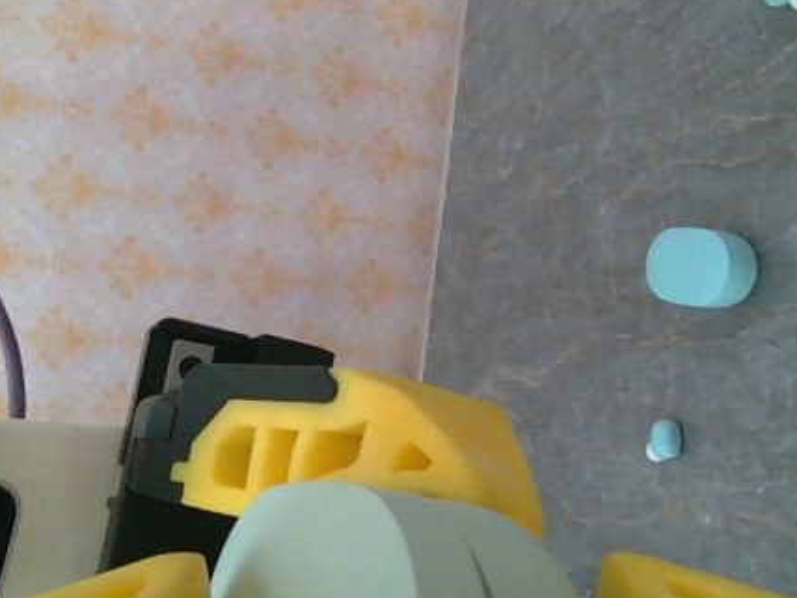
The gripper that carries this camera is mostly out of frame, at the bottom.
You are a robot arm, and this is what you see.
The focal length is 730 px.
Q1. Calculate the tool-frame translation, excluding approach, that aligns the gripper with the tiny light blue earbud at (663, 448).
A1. right 14.6 centimeters; down 17.2 centimeters

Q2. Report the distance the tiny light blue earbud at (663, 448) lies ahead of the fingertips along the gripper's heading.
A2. about 26.1 centimeters

